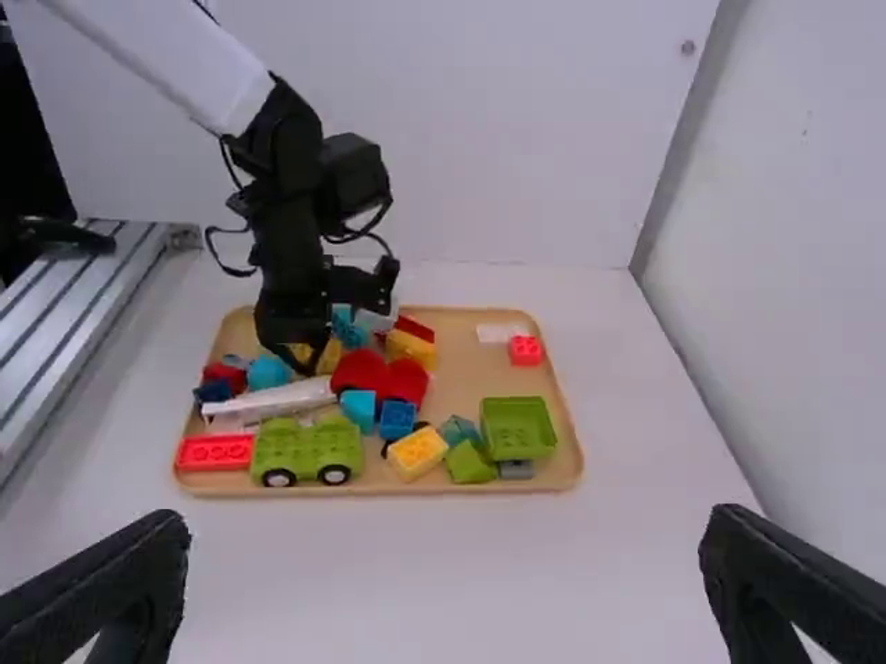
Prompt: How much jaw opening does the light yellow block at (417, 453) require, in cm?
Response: 5.2

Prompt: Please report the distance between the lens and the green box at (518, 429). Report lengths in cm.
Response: 52.8

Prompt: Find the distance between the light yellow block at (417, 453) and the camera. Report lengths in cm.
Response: 49.6

